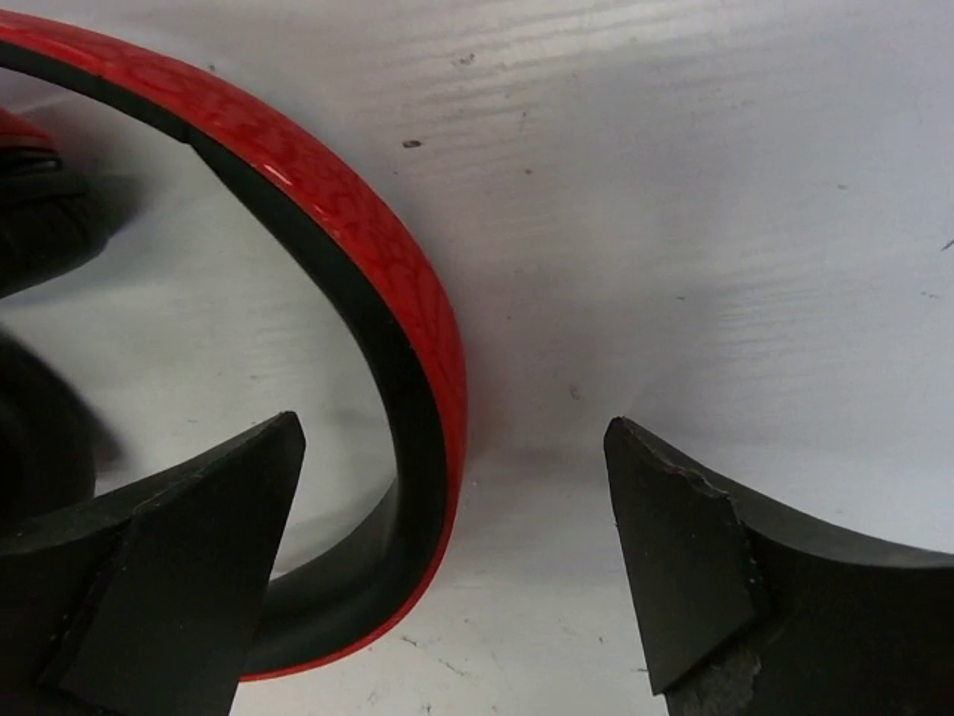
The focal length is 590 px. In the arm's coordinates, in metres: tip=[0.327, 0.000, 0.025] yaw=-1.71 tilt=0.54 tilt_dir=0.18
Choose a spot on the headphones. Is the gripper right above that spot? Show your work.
Headphones: at (330, 607)
Where the gripper would land: (452, 431)
Gap right in the image ≈ -0.030 m
Gap up in the image ≈ -0.047 m
Image right, in the arm's axes = (cos(yaw), sin(yaw)) = (cos(-1.71), sin(-1.71)) = (-0.139, -0.990)
Image up, in the arm's axes = (-sin(yaw), cos(yaw)) = (0.990, -0.139)
Move = gap right · image right + gap up · image up = -0.030 · (-0.139, -0.990) + (-0.047) · (0.990, -0.139) = (-0.042, 0.036) m
New position = tip + move = (0.327, 0.000) + (-0.042, 0.036) = (0.285, 0.036) m
Distance to move = √((-0.042)² + 0.036²) = 0.055 m
Lined up (within 0.02 m)? 0.055 ≥ 0.02, so no
